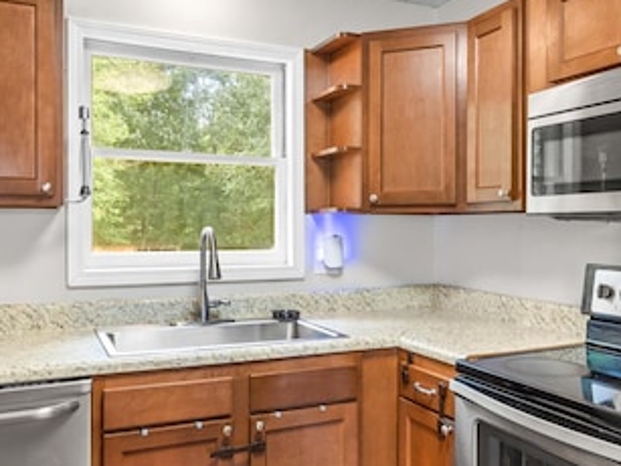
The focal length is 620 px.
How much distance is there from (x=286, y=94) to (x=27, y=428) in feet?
5.94

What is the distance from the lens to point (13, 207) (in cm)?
217

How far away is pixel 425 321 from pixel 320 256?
1.92 feet

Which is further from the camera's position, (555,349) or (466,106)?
(466,106)

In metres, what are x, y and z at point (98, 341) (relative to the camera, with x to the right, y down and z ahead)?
(-0.75, 0.38, 2.20)

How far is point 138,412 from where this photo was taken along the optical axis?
76.1 inches

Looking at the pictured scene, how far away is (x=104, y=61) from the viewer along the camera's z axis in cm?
262

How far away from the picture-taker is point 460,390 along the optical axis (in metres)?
1.89

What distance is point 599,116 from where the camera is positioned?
181 centimetres

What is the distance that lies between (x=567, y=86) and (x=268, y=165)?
4.68 ft

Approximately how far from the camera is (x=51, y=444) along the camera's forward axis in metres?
1.83

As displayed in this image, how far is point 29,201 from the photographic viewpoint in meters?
2.11

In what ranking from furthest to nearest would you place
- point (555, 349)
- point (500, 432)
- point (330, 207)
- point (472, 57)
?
point (330, 207) → point (472, 57) → point (555, 349) → point (500, 432)

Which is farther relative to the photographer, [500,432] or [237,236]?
[237,236]

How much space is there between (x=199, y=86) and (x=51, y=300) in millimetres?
1128

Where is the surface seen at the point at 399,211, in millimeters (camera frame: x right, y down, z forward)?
(378, -90, 2613)

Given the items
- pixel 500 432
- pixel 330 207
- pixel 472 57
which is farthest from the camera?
pixel 330 207

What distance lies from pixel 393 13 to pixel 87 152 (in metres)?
1.66

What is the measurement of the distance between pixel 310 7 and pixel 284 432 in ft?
6.31

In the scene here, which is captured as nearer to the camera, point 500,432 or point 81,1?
point 500,432

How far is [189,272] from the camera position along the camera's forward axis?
2.67m

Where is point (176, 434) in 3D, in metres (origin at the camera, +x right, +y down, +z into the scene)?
(-0.42, 0.64, 1.98)
